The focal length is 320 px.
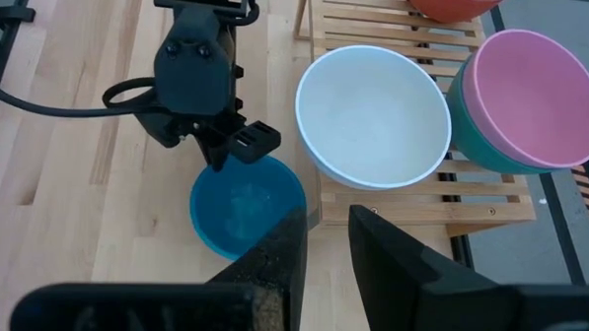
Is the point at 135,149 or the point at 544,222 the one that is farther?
the point at 544,222

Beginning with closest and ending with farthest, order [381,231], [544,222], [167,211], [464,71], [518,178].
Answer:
[381,231]
[464,71]
[518,178]
[167,211]
[544,222]

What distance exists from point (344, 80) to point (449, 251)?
344 millimetres

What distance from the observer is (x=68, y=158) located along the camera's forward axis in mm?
478

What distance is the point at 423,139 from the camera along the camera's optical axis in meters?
0.314

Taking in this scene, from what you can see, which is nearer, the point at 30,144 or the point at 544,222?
the point at 30,144

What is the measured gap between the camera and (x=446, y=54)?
16.81 inches

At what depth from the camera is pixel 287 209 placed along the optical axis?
455 millimetres

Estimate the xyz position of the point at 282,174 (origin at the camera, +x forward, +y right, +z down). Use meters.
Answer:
(0.455, -0.017, 0.013)

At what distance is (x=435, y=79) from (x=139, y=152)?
44.5 cm

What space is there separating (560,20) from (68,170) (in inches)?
105.40

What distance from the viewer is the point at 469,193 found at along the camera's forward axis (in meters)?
0.359

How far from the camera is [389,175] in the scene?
0.301 meters

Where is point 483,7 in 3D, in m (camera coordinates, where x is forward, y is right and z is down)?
(0.379, 0.229, -0.191)

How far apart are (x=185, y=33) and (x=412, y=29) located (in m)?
0.337

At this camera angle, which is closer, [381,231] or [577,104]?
[381,231]

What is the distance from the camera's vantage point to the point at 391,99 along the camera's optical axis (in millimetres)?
340

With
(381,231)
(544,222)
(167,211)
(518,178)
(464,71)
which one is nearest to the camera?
(381,231)

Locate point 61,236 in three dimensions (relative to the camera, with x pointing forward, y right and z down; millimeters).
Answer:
(439, -320, 98)

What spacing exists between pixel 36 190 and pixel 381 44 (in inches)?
20.63

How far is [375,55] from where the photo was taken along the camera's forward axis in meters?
0.322

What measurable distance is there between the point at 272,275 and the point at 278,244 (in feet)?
0.046

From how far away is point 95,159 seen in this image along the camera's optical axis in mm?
483
